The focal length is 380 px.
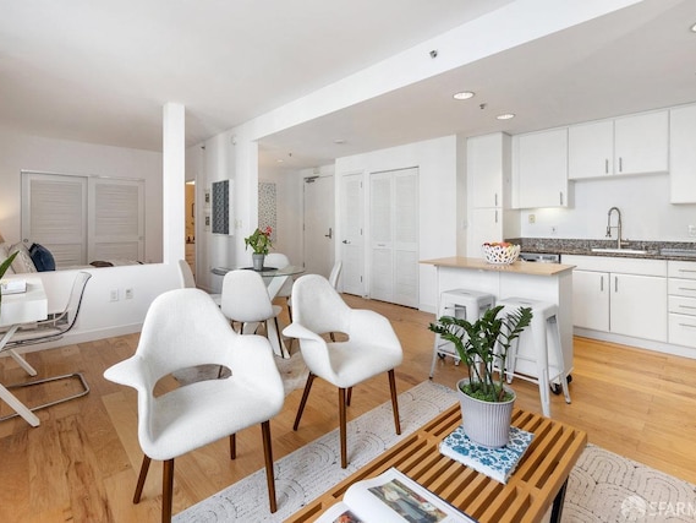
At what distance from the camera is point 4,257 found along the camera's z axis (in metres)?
3.72

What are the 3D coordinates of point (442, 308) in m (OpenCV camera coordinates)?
(0.75, 0.37, 3.08)

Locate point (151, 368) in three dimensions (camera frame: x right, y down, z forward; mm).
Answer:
(-828, 446, 1563)

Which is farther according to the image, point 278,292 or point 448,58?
point 278,292

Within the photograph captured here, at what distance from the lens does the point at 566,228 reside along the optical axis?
4.72 metres

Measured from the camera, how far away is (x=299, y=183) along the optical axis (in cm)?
733

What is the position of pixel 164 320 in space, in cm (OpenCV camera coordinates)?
(-82, 26, 165)

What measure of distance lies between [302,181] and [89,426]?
572 centimetres

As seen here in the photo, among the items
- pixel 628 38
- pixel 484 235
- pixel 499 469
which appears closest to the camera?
pixel 499 469

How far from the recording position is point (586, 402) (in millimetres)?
2584

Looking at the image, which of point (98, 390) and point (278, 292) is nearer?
point (98, 390)

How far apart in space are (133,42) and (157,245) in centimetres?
453

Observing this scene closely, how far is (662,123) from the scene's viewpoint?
3765 mm

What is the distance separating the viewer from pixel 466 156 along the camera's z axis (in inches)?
193

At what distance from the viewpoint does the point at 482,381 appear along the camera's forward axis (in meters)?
1.40

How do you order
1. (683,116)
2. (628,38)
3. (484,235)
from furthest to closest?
(484,235) → (683,116) → (628,38)

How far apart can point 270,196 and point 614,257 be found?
533cm

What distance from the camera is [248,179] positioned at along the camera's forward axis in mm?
4822

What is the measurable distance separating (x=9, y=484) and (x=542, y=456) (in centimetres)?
223

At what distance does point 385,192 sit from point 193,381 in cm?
376

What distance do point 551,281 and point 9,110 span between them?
5963 mm

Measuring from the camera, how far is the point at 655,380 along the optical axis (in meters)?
2.98

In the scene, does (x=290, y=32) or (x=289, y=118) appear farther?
(x=289, y=118)
